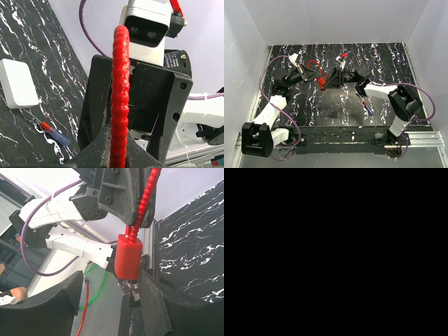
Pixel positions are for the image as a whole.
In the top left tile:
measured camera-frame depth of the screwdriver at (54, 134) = 0.506 m.
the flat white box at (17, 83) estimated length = 0.107 m.
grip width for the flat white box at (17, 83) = 0.071 m.
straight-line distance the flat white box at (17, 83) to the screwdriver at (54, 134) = 0.151 m.
